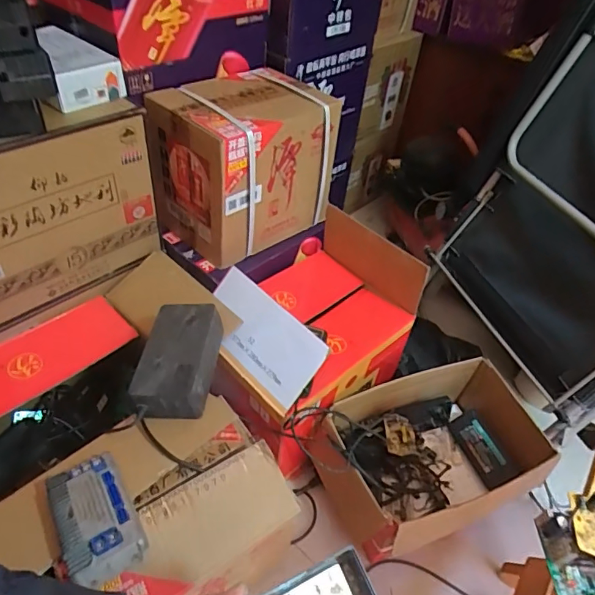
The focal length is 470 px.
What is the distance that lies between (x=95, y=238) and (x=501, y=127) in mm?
877

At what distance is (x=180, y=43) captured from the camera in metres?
0.899

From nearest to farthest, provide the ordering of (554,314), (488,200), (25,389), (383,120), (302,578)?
(302,578) → (25,389) → (554,314) → (488,200) → (383,120)

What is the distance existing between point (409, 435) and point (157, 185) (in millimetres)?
745

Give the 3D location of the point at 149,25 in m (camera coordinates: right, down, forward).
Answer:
(-0.241, -0.444, 0.773)

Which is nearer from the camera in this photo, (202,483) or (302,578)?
(302,578)

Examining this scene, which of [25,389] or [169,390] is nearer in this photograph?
[169,390]

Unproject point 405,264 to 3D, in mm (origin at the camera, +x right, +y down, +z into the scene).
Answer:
(215, -66, 946)

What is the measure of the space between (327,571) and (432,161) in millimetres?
1283

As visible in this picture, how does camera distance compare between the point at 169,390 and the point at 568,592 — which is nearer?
the point at 568,592

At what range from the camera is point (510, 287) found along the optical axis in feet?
3.443

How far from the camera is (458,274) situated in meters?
1.210

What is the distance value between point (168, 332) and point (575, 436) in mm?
815

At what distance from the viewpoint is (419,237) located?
4.792 feet

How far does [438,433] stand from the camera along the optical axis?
1.074 m

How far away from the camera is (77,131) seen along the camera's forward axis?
73.2cm

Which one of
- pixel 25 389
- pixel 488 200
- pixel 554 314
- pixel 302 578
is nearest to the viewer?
pixel 302 578

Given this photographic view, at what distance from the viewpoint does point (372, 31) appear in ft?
3.821

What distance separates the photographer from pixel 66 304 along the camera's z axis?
35.32 inches

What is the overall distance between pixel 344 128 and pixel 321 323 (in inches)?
24.02

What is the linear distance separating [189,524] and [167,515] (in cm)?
3.2

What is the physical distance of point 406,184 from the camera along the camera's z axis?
155.1cm

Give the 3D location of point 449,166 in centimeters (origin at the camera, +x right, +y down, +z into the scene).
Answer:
(45.6, -39.4, 142.6)
